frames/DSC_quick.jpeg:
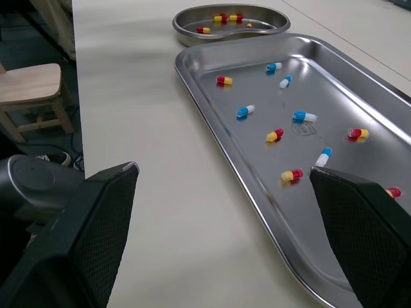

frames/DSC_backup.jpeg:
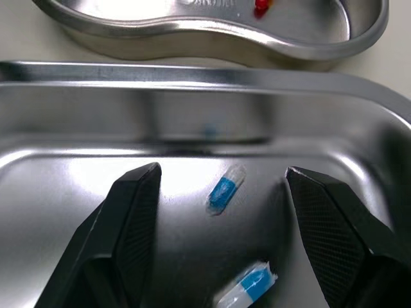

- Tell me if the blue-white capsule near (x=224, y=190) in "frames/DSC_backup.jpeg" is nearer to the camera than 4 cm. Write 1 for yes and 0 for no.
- 0
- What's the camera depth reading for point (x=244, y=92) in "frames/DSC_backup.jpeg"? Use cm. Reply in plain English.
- 9.2 cm from the camera.
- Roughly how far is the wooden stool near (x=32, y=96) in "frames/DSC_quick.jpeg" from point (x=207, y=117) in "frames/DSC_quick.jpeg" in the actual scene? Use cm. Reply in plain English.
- roughly 114.9 cm
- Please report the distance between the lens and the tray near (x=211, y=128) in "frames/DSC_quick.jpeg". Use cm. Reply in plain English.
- The camera is 21.0 cm from the tray near (x=211, y=128) in "frames/DSC_quick.jpeg".
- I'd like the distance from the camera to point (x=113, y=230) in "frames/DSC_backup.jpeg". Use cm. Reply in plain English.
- Roughly 6.0 cm from the viewpoint.
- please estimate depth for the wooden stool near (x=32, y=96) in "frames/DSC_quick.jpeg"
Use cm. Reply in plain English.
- Looks like 106.4 cm.
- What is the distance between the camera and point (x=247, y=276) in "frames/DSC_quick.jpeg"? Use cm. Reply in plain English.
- Depth: 15.7 cm.
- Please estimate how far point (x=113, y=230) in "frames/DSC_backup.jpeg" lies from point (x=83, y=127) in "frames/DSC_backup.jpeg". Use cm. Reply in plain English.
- Around 5.5 cm.
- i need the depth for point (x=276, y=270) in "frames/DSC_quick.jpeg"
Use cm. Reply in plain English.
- Depth: 15.9 cm.
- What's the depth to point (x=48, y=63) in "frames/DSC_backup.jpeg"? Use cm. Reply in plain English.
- 9.0 cm or so.
